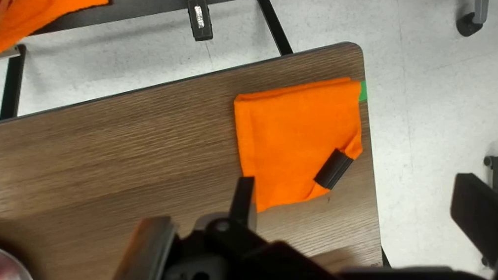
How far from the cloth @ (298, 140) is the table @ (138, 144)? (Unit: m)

0.185 meters

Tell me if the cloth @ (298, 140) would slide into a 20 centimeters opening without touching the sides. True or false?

true

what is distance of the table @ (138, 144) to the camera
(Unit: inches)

16.1 inches

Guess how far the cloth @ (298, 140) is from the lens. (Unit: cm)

44.5 centimeters

